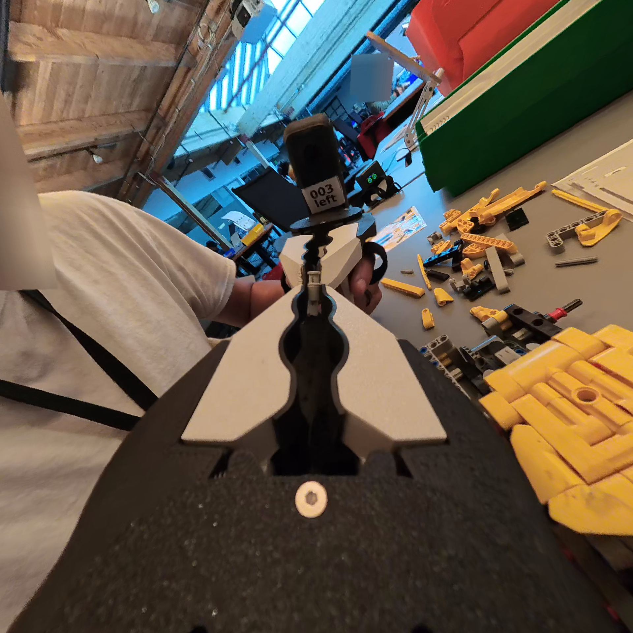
nearer the camera? pixel (x=60, y=158) or pixel (x=86, y=70)
=> pixel (x=86, y=70)
need distance pixel (x=86, y=70) to pixel (x=156, y=24)
=> about 1162 mm
how far is it pixel (x=505, y=120) to pixel (x=60, y=158)
=> about 5562 mm
